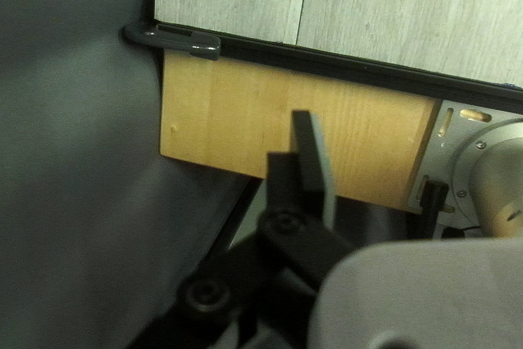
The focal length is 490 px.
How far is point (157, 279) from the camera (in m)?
0.634
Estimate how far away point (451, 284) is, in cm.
7.5
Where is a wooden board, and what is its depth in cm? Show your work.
Location: (231, 98)
Opposite edges: (162, 99), (420, 155)
Size in pixels = sqrt((420 - 162)^2 + (155 - 99)^2) = 264 px
Physical size: about 29.0 cm
Depth = focal length * physical size / size in pixels = 490 * 29.0 / 264 = 53.8 cm
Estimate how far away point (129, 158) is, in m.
0.535
